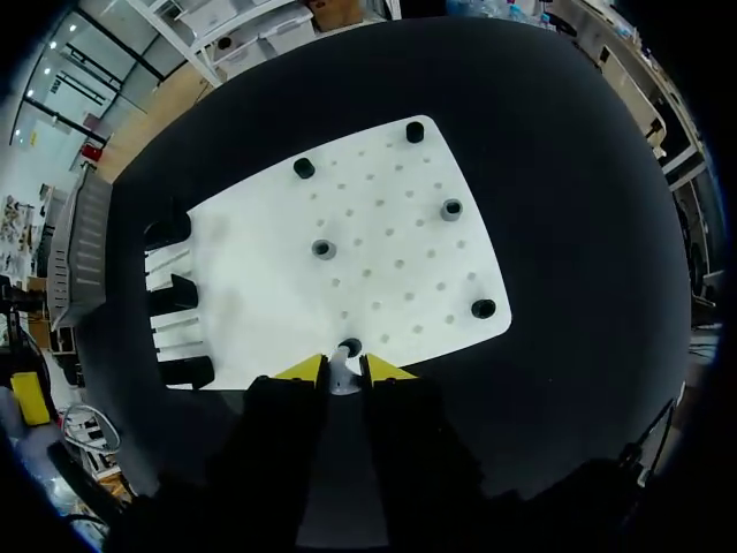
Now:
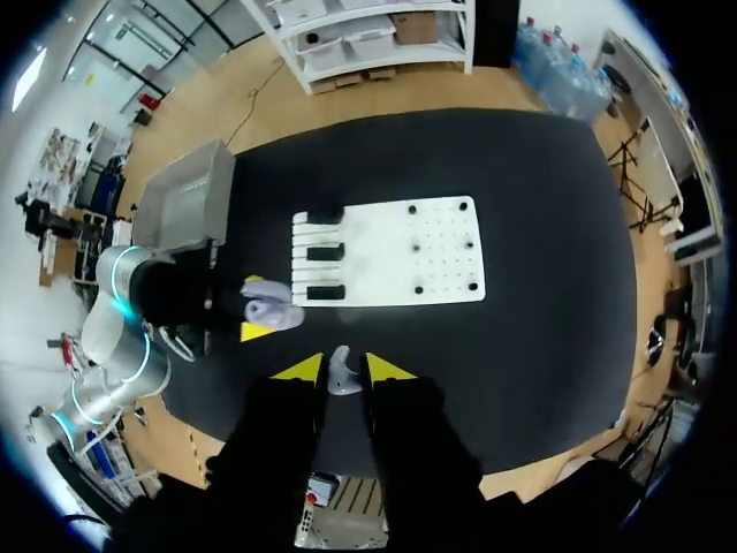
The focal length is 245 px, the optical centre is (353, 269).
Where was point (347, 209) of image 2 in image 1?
[197, 208]
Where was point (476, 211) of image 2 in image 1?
[442, 136]
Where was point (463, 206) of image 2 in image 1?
[415, 132]
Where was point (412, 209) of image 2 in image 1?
[305, 166]
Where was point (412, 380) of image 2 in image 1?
on the gripper
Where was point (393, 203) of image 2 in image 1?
[268, 170]
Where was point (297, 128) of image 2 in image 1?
hidden
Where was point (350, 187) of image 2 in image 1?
[208, 170]
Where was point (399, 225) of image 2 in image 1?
[284, 207]
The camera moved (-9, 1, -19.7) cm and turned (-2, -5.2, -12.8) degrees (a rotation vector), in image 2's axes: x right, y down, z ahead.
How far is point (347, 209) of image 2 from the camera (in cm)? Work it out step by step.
Match in image 1: (197, 208)
Lens distortion: too large to triangulate
Estimated depth ≈ 38.2 cm
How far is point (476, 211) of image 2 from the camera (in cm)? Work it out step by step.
Match in image 1: (442, 136)
Lens distortion: too large to triangulate
Estimated depth ≈ 33.4 cm
